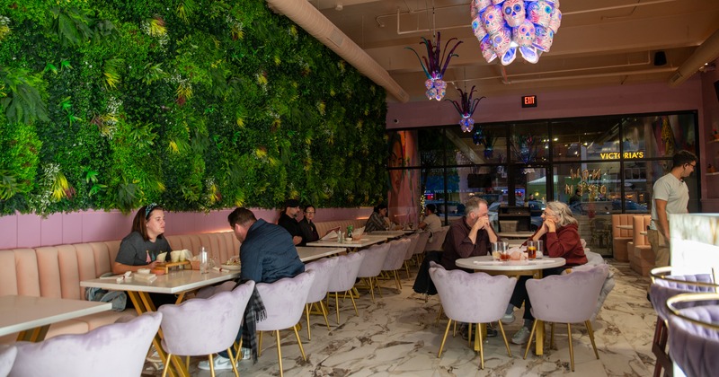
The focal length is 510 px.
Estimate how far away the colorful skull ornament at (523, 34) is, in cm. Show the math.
Endpoints: (525, 19), (525, 46)
Actual size ≈ 20.8 cm
Size in the image = 46 - 19 = 27 px
Distance from the camera = focal length · actual size / size in the image = 510 · 20.8 / 27 = 392.9 cm
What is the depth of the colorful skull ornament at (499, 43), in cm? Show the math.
Endpoints: (494, 31), (507, 50)
Actual size ≈ 18.3 cm
Size in the image = √((507 - 494)² + (50 - 31)²) = 23 px
Distance from the camera = focal length · actual size / size in the image = 510 · 18.3 / 23 = 405.8 cm
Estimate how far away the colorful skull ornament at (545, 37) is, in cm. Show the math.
Endpoints: (543, 26), (543, 52)
Actual size ≈ 20.1 cm
Size in the image = 52 - 26 = 26 px
Distance from the camera = focal length · actual size / size in the image = 510 · 20.1 / 26 = 394.3 cm
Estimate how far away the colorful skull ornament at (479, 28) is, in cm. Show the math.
Endpoints: (474, 18), (483, 38)
Actual size ≈ 18.0 cm
Size in the image = √((483 - 474)² + (38 - 18)²) = 22 px
Distance from the camera = focal length · actual size / size in the image = 510 · 18.0 / 22 = 417.3 cm
